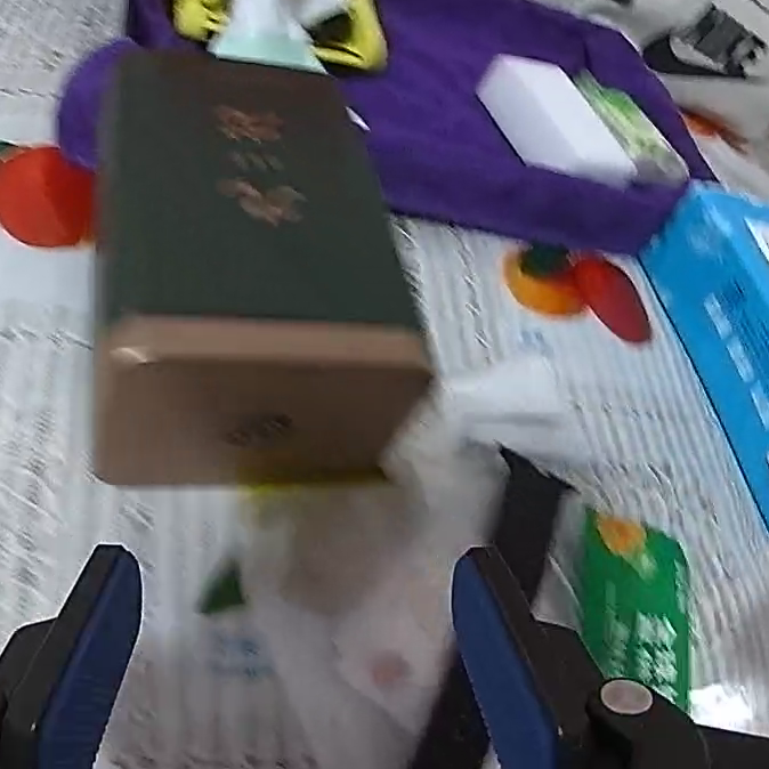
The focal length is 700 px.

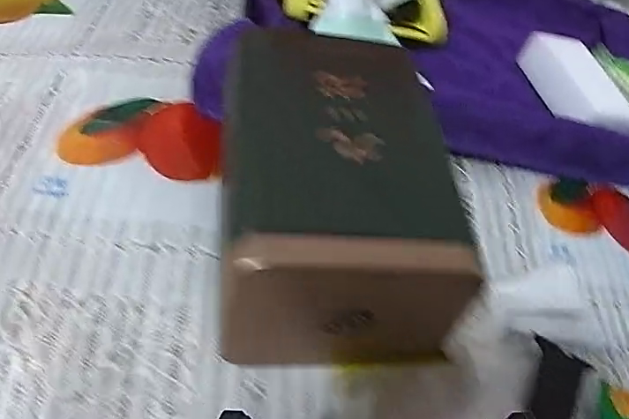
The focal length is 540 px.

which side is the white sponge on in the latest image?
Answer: right
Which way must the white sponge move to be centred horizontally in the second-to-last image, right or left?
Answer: left
